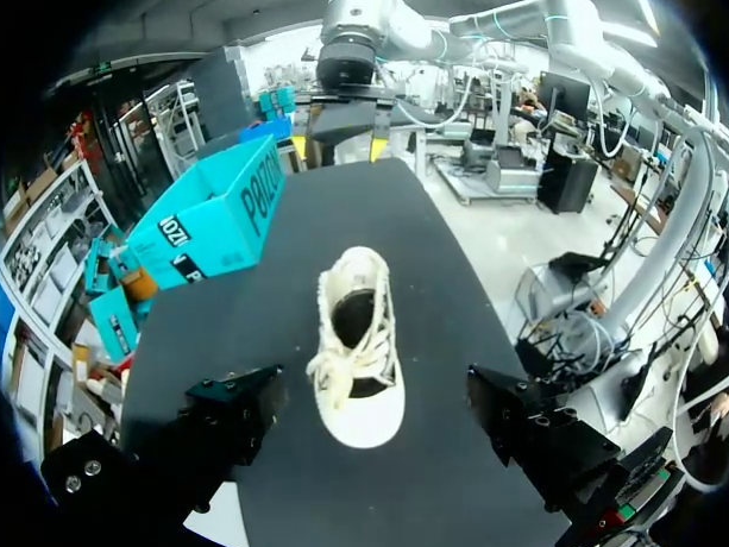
### Is point (325, 174) nearer to the point the photo was taken from than point (277, 101)?
[a] No
[b] Yes
[b]

### Looking at this photo, would you say point (162, 308) is nearer to the camera than point (359, 444)?
[a] Yes
[b] No
[b]

### Depth-wise, point (377, 124) or point (510, 266): which comes first?
[a] point (510, 266)
[b] point (377, 124)
[b]

### In this image, is point (252, 158) over 20 cm away from the camera?
[a] No
[b] Yes
[b]

